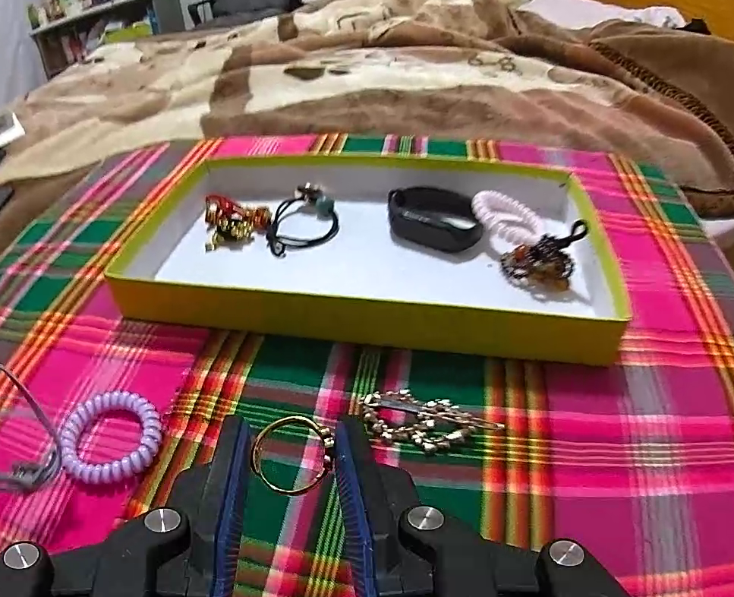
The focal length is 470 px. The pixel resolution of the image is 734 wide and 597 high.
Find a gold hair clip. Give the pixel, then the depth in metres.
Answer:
(424, 422), 0.197 metres

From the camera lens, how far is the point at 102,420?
19.7cm

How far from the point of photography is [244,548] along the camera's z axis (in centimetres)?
15.6

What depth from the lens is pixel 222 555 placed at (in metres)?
0.070

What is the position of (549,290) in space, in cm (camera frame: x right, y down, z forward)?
(10.9, -0.5, 26.1)

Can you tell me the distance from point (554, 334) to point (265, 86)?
719 millimetres

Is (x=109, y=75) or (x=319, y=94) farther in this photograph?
(x=109, y=75)

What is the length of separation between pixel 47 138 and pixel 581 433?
2.916 feet

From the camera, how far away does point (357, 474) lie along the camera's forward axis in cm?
8.8

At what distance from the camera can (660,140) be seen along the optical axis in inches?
22.57

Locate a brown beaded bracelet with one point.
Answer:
[542,263]

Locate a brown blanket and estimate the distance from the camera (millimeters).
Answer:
[367,54], 928 millimeters

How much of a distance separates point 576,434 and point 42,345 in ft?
0.979

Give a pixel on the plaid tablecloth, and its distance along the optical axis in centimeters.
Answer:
(633, 487), 16.9 centimeters

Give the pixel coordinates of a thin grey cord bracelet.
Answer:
(7,441)

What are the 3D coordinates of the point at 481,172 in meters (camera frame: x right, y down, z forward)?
(0.084, -0.089, 0.319)

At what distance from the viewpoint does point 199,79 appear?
80.8cm

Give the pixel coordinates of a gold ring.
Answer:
(289,456)

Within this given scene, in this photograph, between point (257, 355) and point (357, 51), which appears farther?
point (357, 51)

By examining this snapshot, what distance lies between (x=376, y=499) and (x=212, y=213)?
0.282 m

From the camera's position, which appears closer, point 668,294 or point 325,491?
point 325,491

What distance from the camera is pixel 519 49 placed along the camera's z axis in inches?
38.71

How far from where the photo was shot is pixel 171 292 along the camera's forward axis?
22.9cm
